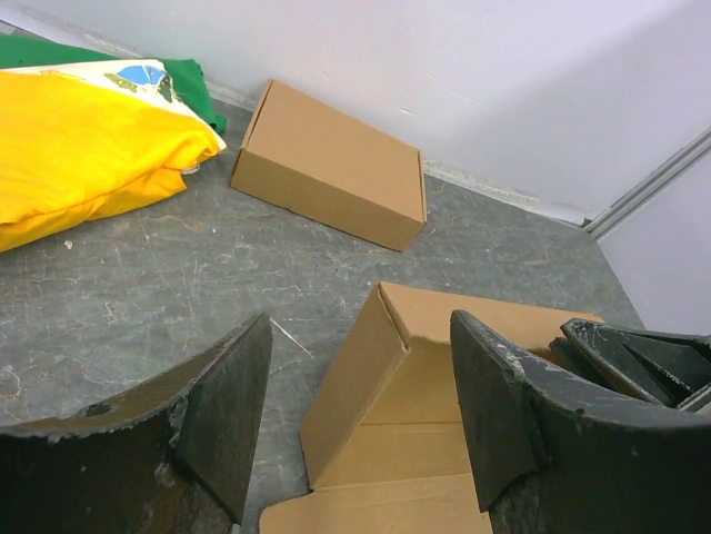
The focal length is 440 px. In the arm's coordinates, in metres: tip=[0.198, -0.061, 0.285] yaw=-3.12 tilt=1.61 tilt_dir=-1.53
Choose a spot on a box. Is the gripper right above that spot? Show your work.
Box: at (309, 160)
Spot straight below the gripper: (196, 507)
Offset right in the image ≈ 0.036 m
Offset up in the image ≈ 0.393 m
Image right, in the arm's axes = (cos(yaw), sin(yaw)) = (cos(-3.12), sin(-3.12)) = (-1.000, -0.022)
Image up, in the arm's axes = (-sin(yaw), cos(yaw)) = (0.022, -1.000)
Move = offset right × image right + offset up × image up = 0.036 × (-1.000, -0.022) + 0.393 × (0.022, -1.000) = (-0.027, -0.394) m
Goal = tip + move = (0.198, -0.061) + (-0.027, -0.394) = (0.171, -0.455) m
Length of the move = √((-0.027)² + (-0.394)²) = 0.395 m
Lined up (within 0.02 m)? 0.395 ≥ 0.02, so no
